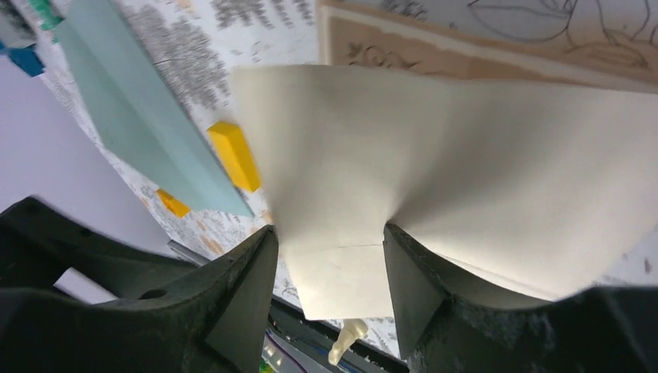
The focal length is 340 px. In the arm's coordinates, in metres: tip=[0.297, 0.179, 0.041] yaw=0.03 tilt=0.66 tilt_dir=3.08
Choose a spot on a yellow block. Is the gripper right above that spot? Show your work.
Yellow block: at (225, 132)
Where the gripper would land: (337, 224)
Gap right in the image ≈ -0.113 m
Gap up in the image ≈ -0.015 m (measured parallel to the ground, though from here the point appears above the landing spot)
Image right, in the arm's axes = (cos(yaw), sin(yaw)) = (cos(0.03), sin(0.03)) = (1.000, 0.030)
Image up, in the arm's axes = (-sin(yaw), cos(yaw)) = (-0.030, 1.000)
Move = gap right × image right + gap up × image up = -0.113 × (1.000, 0.030) + (-0.015) × (-0.030, 1.000) = (-0.113, -0.018) m
Goal = tip + move = (0.297, 0.179) + (-0.113, -0.018) = (0.184, 0.161) m
Length of the move = √((-0.113)² + (-0.018)²) = 0.114 m
Lined up (within 0.02 m)? 0.114 ≥ 0.02, so no
